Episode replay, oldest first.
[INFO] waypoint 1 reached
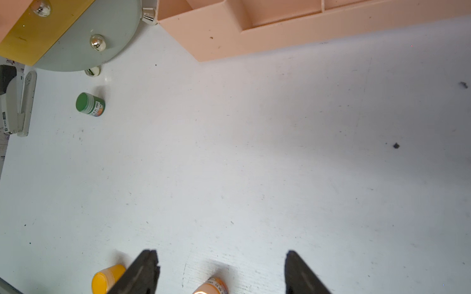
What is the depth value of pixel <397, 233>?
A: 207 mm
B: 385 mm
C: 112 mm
A
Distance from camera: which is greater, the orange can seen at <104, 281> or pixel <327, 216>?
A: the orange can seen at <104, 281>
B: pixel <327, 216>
A
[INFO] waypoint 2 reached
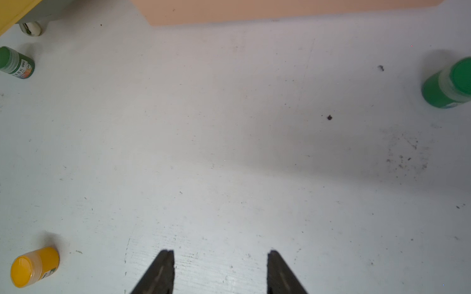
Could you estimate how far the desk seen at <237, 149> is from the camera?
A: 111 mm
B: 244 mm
B
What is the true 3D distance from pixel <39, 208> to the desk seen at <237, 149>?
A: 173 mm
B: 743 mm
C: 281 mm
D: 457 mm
C
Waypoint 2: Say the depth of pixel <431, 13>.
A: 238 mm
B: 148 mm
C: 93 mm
A
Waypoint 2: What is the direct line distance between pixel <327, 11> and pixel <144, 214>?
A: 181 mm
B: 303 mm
B
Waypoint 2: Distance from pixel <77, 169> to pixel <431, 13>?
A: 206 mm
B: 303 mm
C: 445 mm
C
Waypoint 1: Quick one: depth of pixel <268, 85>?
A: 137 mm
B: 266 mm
B
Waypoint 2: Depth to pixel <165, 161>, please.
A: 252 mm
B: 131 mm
A
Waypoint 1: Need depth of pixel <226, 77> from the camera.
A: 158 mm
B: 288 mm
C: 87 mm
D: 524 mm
B
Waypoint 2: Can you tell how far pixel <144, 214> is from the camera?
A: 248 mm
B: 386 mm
A
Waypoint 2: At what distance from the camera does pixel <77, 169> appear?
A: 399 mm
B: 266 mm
B
